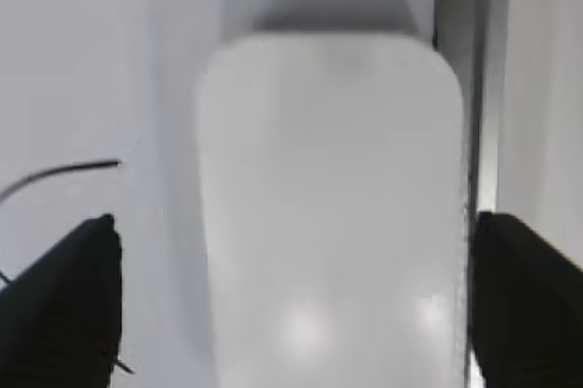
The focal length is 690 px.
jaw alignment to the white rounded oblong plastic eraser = Right: 9 millimeters, up: 7 millimeters.
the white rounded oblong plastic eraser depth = 153 millimeters.
